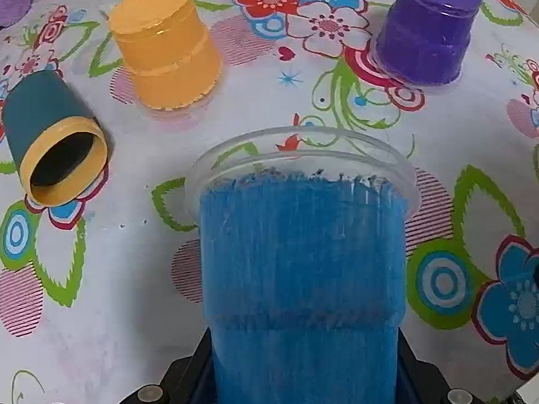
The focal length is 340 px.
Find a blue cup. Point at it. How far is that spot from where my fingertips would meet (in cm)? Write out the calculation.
Where the fingertips would meet: at (299, 329), depth: about 13.1 cm
Blue cup: at (301, 232), depth: about 7.9 cm
Ahead = object depth - fingertip depth = 7.9 - 13.1 = -5.2 cm
Right of the fingertips: about 0.1 cm
Down from the fingertips: about -3.7 cm
Distance = sqrt(ahead^2 + right^2 + down^2) = sqrt((-5.2)^2 + 0.1^2 + (-3.7)^2) = 6.4 cm
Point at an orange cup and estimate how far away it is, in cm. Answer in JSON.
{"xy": [169, 52], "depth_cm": 16.9}
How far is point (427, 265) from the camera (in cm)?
19.6
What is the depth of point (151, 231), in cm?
20.2
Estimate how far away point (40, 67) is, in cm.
24.4
